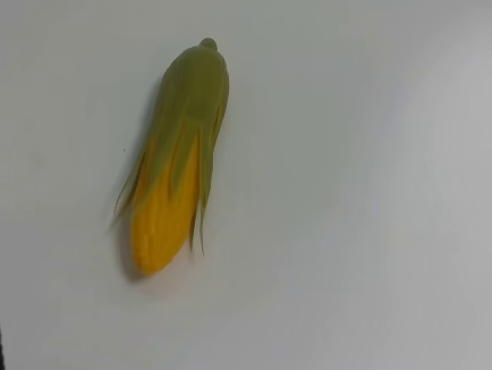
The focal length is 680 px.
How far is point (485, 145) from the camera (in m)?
0.505
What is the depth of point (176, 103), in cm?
45.7
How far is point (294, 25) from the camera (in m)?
0.580
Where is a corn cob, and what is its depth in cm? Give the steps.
Pixel: (178, 154)
Opposite edges: (140, 151), (212, 164)
Size in the image = sqrt((212 - 140)**2 + (164 - 151)**2) = 73 px
Actual size ~ 4.8 cm
Distance from the camera = focal length * actual size / size in the image = 680 * 4.8 / 73 = 44.7 cm
